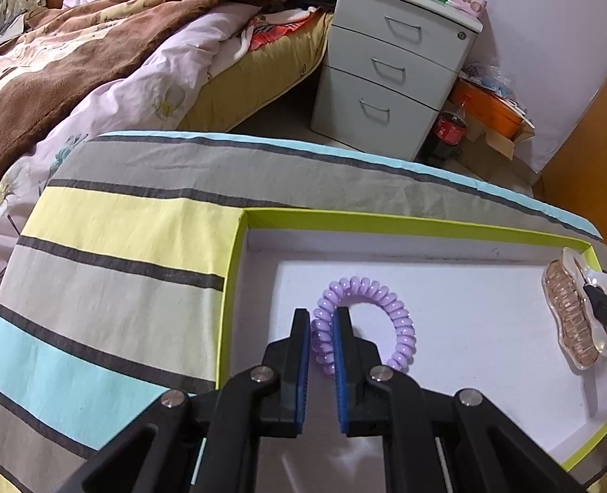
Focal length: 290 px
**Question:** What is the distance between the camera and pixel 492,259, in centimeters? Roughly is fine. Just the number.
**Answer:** 17

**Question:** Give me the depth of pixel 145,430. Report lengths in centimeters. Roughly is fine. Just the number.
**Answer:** 5

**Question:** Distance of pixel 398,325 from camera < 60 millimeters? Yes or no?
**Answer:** no

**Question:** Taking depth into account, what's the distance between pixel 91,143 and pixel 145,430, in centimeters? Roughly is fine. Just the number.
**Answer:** 23

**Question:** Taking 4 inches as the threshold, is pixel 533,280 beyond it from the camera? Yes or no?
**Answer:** yes

